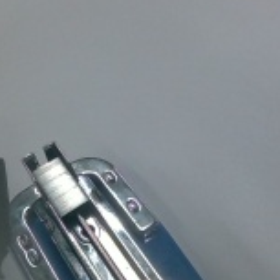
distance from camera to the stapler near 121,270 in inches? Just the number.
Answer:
5.2
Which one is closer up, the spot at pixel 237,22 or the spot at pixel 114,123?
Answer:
spot at pixel 114,123
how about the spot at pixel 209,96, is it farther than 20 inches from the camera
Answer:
No
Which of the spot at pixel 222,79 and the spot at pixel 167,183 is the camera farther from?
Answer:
spot at pixel 222,79
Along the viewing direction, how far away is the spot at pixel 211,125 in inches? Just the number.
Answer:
8.1
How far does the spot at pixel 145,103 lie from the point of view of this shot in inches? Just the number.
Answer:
8.6
